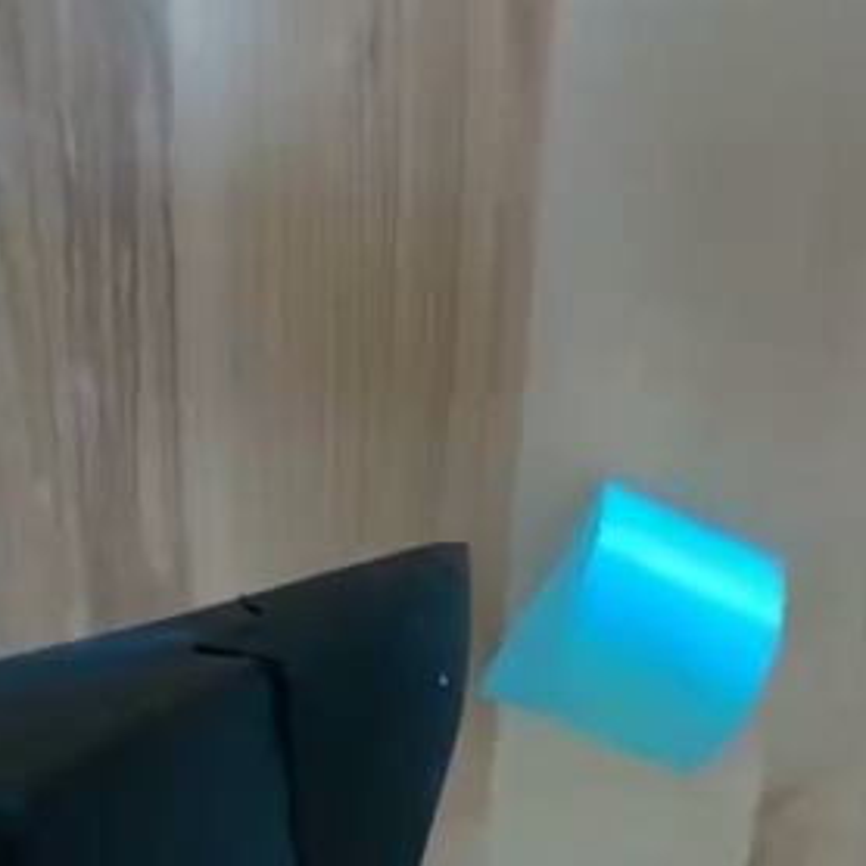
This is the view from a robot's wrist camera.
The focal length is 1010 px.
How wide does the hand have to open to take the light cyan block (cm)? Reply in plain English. 3.2 cm
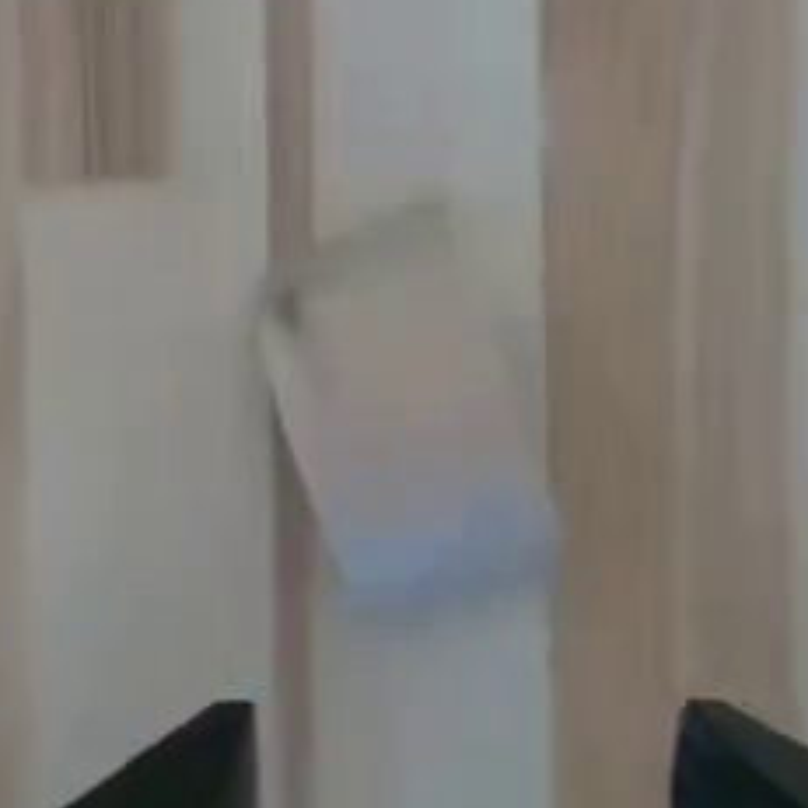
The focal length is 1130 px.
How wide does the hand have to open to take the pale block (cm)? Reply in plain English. 3.7 cm
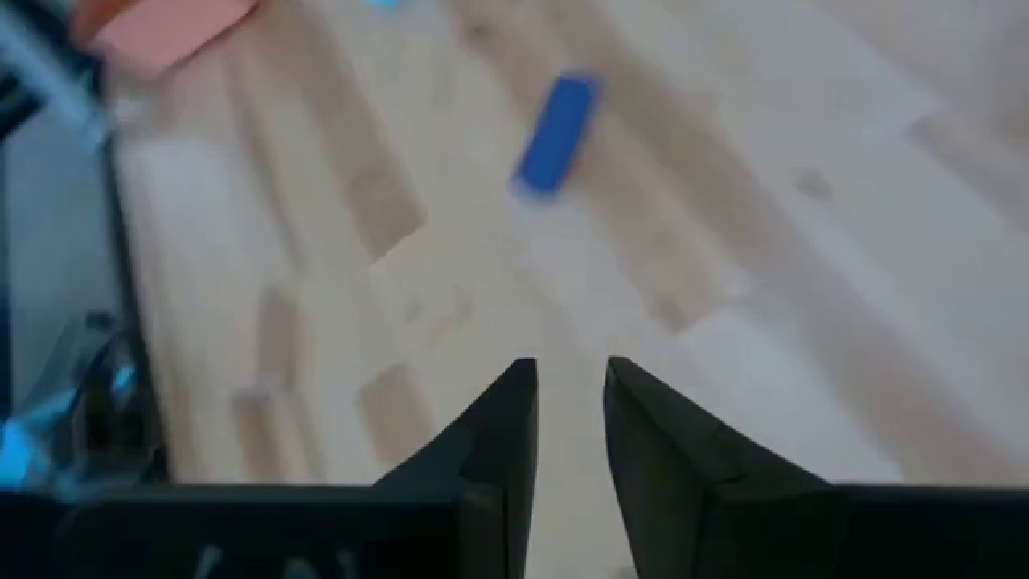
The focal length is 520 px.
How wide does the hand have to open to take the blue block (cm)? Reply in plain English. 3.2 cm
